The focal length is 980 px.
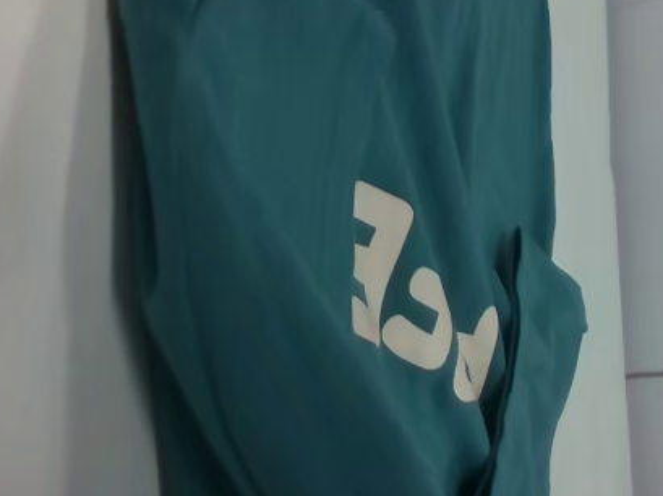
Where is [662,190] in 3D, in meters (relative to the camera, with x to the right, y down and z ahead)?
(0.316, -0.055, 0.953)

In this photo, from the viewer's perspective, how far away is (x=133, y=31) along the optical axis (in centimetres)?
21.2

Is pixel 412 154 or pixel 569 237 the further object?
pixel 569 237

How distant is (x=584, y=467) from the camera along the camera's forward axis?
2.203ft

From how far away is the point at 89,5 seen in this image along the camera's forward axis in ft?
0.72

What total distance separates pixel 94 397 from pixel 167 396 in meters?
0.02

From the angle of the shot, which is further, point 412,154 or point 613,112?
point 613,112

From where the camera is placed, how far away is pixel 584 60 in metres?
0.85

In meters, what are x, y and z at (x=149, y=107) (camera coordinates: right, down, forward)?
(-0.038, -0.029, 0.207)

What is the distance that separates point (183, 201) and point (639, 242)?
0.81 m

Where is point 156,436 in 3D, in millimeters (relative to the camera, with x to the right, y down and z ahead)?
(-40, 43, 224)

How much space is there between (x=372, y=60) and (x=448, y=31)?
16.8cm

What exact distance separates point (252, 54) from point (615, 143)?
31.51 inches

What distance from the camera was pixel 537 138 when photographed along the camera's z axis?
60.3cm

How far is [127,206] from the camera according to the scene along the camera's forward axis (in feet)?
0.73

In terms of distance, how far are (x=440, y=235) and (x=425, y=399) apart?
6.5cm

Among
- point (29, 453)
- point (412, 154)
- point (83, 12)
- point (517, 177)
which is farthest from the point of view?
point (517, 177)

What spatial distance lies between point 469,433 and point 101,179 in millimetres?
230

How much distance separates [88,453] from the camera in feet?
0.66

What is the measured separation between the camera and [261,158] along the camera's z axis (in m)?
0.25

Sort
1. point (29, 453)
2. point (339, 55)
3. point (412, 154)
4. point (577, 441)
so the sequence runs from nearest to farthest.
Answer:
point (29, 453), point (339, 55), point (412, 154), point (577, 441)

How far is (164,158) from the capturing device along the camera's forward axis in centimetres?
20.8

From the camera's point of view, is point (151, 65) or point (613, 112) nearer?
point (151, 65)
